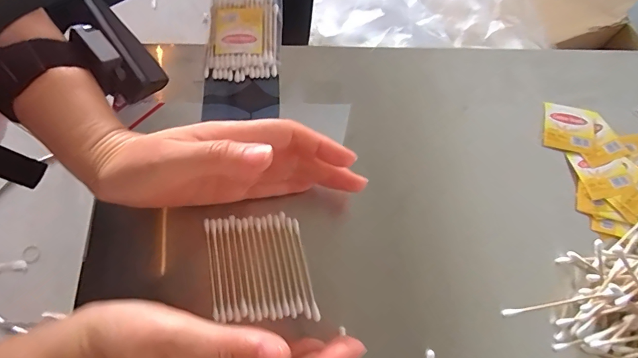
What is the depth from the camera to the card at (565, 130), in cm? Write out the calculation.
Edges: (543, 127), (594, 127)
True size across the view ≈ 4.3 cm
Size in the image = 594 - 543 = 51 px
Focal length ≈ 390 px
Depth = focal length · true size / size in the image = 390 · 4.3 / 51 = 32.9 cm
